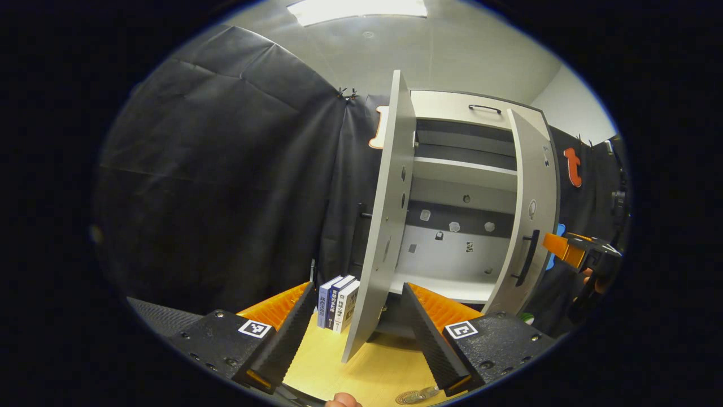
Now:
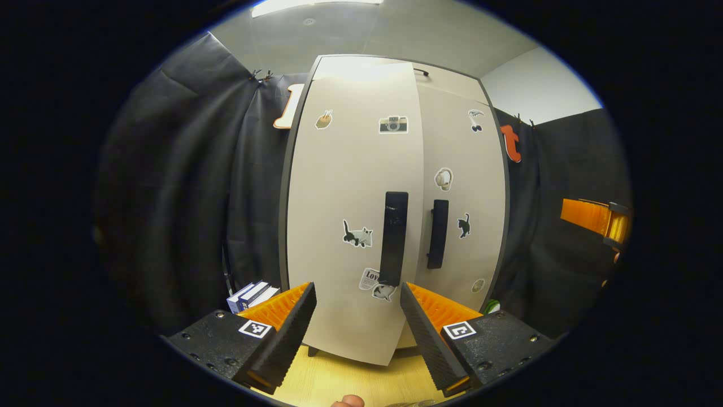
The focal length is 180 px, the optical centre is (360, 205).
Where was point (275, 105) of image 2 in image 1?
[367, 125]
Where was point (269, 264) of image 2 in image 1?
[355, 261]
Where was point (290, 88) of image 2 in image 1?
[378, 109]
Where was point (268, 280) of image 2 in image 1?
[354, 274]
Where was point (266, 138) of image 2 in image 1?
[361, 154]
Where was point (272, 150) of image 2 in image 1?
[367, 166]
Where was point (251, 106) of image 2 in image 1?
[344, 123]
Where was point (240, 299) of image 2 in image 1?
[333, 287]
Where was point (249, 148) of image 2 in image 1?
[346, 163]
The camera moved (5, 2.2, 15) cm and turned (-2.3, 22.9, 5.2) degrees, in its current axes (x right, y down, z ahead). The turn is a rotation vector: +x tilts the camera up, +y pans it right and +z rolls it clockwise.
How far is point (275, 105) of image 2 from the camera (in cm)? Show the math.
Same point in image 1: (367, 125)
Lens distortion: too large to triangulate
Depth ≈ 68.6 cm
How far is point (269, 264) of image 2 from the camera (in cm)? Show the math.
Same point in image 1: (355, 261)
Lens distortion: too large to triangulate
Depth ≈ 69.0 cm
